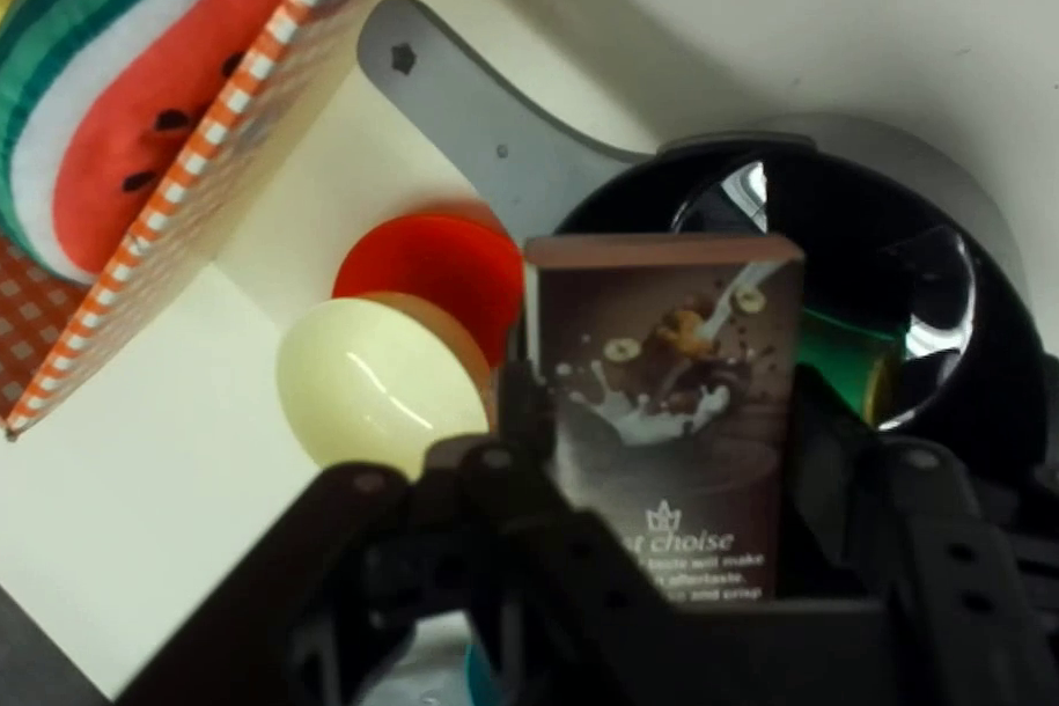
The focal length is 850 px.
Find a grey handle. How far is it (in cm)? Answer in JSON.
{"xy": [500, 130], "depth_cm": 19.7}
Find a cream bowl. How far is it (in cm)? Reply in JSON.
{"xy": [374, 382], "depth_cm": 28.5}
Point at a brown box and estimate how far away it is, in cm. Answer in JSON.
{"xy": [664, 347], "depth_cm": 14.8}
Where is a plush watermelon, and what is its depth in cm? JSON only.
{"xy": [154, 93], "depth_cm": 19.6}
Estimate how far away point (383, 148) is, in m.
0.29
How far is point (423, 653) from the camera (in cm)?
36.0
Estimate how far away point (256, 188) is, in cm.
28.6
